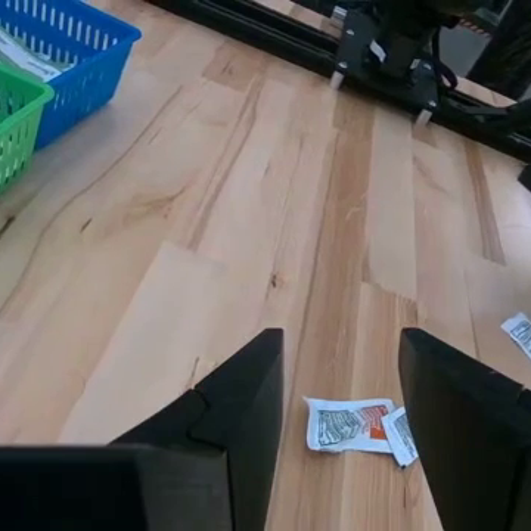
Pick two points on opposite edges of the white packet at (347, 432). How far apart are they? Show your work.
Actual size ≈ 2.5 cm
Edge pixels: (347, 449), (349, 402)
Size in pixels = √((349 - 347)² + (449 - 402)²) = 47 px
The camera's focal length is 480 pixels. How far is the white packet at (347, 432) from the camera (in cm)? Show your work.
Depth = focal length × actual size / size in pixels = 480 × 2.5 / 47 = 25.5 cm
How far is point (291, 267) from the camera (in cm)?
31.9
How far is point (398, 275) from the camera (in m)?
0.35
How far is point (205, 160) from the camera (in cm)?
36.3
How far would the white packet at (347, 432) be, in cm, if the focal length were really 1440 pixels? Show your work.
Depth = focal length × actual size / size in pixels = 1440 × 2.5 / 47 = 76.6 cm
